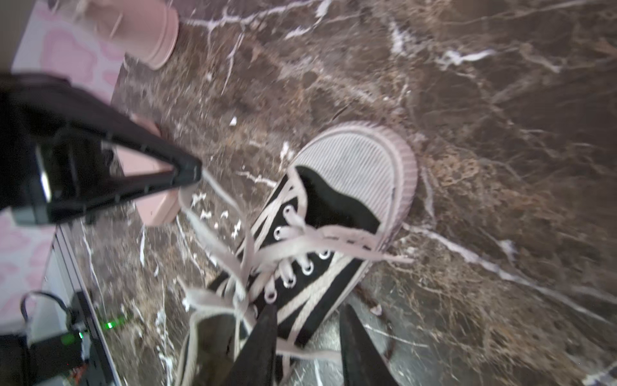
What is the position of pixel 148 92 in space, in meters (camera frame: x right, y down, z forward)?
(-0.268, -0.159, 0.362)

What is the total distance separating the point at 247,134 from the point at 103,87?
0.487 m

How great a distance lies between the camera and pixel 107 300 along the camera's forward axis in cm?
37.7

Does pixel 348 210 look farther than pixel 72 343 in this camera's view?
No

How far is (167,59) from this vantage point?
338mm

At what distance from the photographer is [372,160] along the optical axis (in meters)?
0.130

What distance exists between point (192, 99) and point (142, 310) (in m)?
0.297

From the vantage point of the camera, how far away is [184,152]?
0.457 ft

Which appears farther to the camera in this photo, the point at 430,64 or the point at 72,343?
the point at 72,343

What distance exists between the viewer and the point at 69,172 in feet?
0.378

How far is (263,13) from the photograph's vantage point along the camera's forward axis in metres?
0.245

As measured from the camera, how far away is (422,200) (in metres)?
0.151

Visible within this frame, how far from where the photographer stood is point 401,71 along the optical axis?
6.51 inches

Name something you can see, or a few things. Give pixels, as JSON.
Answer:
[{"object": "lace strand", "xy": [317, 354]}]

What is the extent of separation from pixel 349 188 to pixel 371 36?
0.129 meters

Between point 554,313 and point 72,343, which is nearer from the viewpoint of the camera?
point 554,313

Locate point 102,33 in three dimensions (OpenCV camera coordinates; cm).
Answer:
(-26.7, -19.4, 27.9)

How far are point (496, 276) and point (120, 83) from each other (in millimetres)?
613
